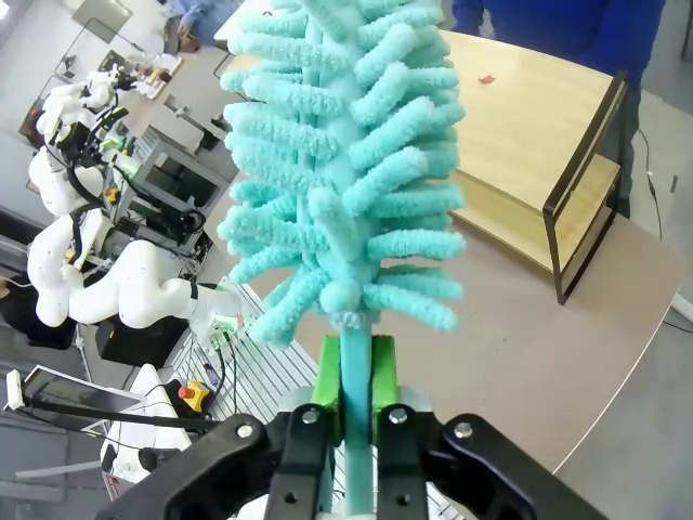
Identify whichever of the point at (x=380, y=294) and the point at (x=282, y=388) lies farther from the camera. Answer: The point at (x=282, y=388)
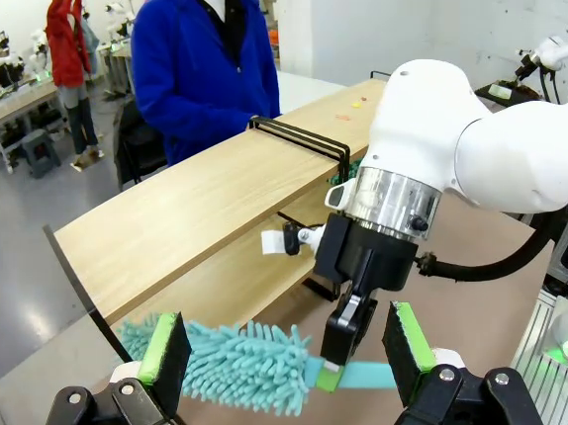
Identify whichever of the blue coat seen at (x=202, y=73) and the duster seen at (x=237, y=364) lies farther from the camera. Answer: The blue coat
